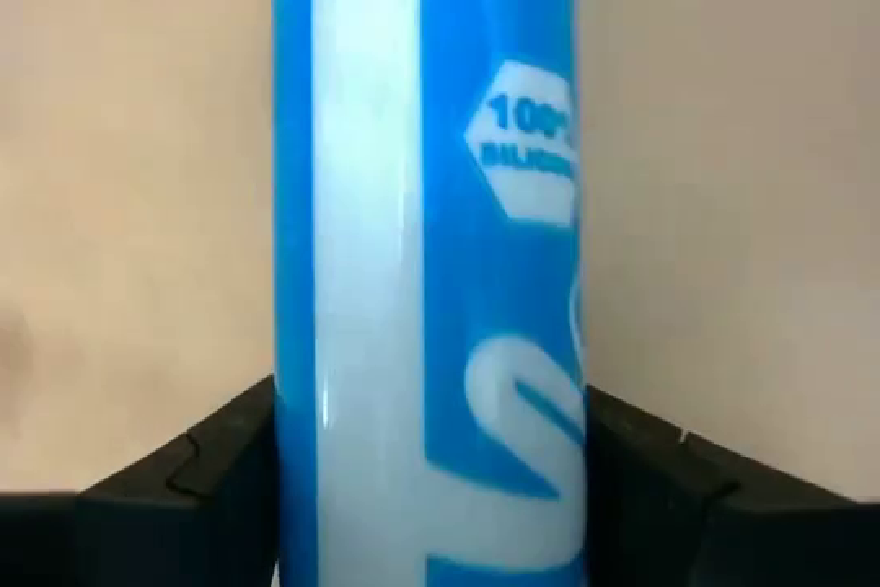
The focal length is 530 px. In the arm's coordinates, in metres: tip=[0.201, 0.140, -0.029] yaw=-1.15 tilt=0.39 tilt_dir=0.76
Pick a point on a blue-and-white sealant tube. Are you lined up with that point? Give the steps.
Blue-and-white sealant tube: pixel (432, 401)
Spot straight below the gripper: (415, 386)
Offset right in the image ≈ 0.004 m
Offset up in the image ≈ 0.004 m
Image right, in the arm's axes = (cos(yaw), sin(yaw)) = (cos(-1.15), sin(-1.15)) = (0.408, -0.913)
Image up, in the arm's axes = (-sin(yaw), cos(yaw)) = (0.913, 0.408)
Move = offset right × image right + offset up × image up = 0.004 × (0.408, -0.913) + 0.004 × (0.913, 0.408) = (0.005, -0.002) m
New position = tip + move = (0.201, 0.140) + (0.005, -0.002) = (0.206, 0.138) m
Length of the move = √(0.005² + (-0.002)²) = 0.005 m
Lined up (within 0.02 m)? 0.005 < 0.02, so yes
